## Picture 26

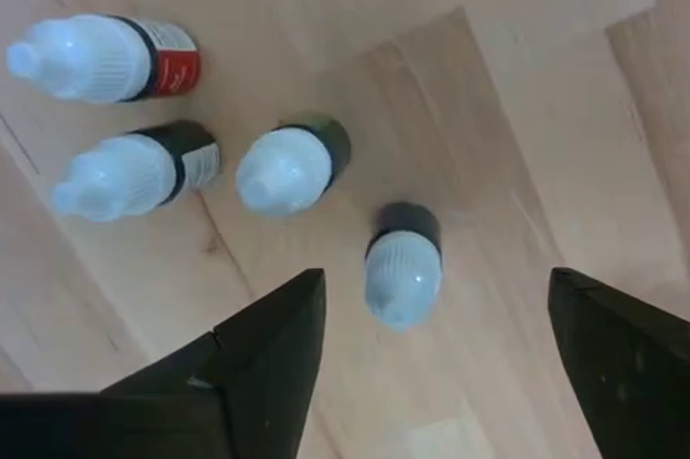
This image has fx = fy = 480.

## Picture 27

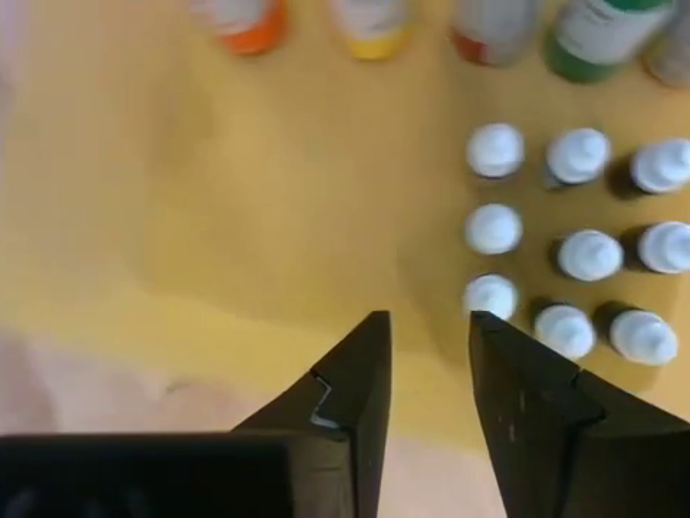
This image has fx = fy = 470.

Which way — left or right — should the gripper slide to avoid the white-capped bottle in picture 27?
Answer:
Left
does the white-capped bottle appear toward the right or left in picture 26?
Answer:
Left
